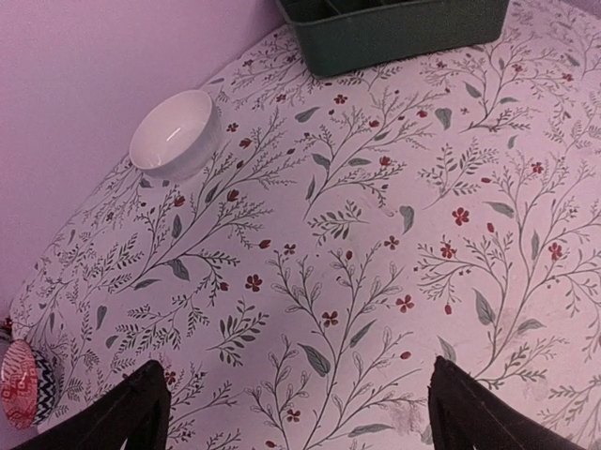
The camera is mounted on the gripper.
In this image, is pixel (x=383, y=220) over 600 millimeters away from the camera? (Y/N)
N
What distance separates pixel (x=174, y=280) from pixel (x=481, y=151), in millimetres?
344 millimeters
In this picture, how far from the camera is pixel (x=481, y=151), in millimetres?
281 millimeters
